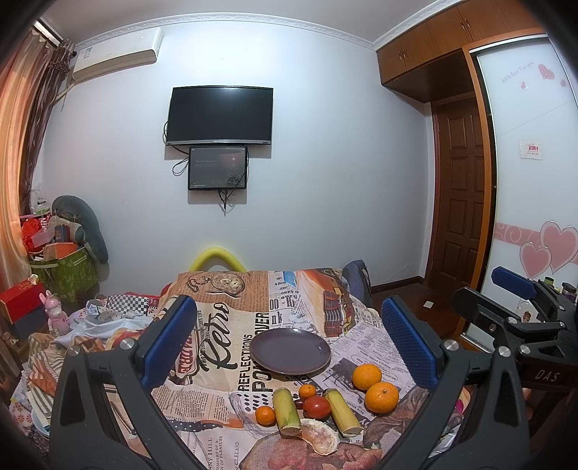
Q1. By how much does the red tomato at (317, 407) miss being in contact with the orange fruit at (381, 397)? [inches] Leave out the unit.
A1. 2.9

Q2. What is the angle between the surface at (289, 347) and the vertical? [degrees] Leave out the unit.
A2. 90

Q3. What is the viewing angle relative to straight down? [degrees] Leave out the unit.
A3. 79

